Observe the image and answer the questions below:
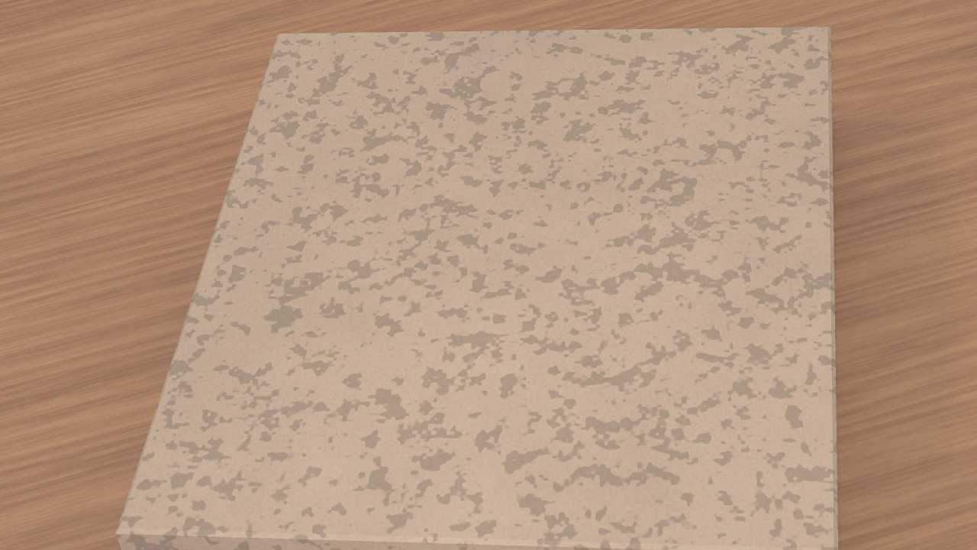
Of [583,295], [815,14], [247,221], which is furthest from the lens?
[815,14]

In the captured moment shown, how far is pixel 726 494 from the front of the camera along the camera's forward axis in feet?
1.23

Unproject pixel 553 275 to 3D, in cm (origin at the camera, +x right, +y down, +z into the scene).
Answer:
(1.4, 0.0, 42.4)

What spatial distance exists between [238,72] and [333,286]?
0.13 meters

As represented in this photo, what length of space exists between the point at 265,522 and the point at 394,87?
138 millimetres

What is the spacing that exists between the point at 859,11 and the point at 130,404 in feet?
0.74

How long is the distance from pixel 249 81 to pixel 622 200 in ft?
0.47

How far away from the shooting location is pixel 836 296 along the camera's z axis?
0.45m

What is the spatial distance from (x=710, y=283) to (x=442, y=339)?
59 millimetres

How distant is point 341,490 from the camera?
0.39 meters

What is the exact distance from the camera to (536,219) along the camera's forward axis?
0.44m

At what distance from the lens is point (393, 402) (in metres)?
0.40

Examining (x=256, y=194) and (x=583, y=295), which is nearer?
(x=583, y=295)

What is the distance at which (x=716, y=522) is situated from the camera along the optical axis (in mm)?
369

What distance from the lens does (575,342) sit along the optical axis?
1.339 ft

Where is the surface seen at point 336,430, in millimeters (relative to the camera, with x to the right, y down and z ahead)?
(-31, 32, 397)

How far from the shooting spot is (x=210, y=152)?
516 mm

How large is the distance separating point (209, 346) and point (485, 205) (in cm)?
7.2

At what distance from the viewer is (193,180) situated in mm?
508

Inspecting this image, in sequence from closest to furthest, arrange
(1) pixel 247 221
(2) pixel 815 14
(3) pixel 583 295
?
(3) pixel 583 295, (1) pixel 247 221, (2) pixel 815 14

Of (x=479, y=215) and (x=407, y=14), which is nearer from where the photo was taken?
(x=479, y=215)

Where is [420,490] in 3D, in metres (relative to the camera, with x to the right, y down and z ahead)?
(-0.013, 0.043, 0.383)
